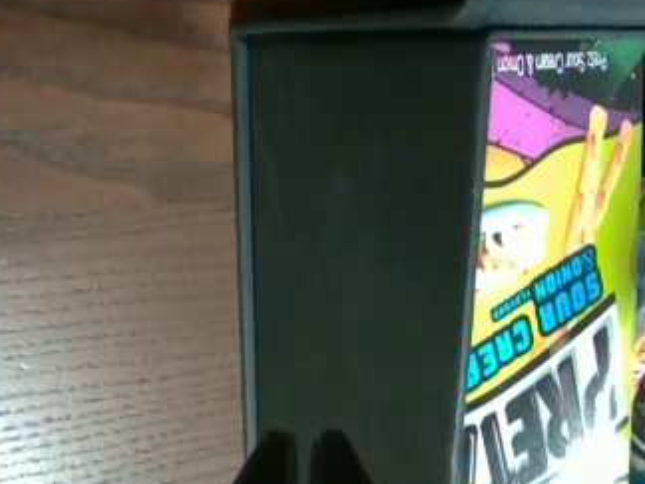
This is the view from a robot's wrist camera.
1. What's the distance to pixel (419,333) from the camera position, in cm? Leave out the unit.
11.1
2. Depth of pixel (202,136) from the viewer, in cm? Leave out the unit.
15.6
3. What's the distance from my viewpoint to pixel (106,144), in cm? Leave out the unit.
14.5
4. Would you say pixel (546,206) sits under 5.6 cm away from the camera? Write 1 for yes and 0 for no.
0
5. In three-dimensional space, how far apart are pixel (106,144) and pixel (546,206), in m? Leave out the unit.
0.098
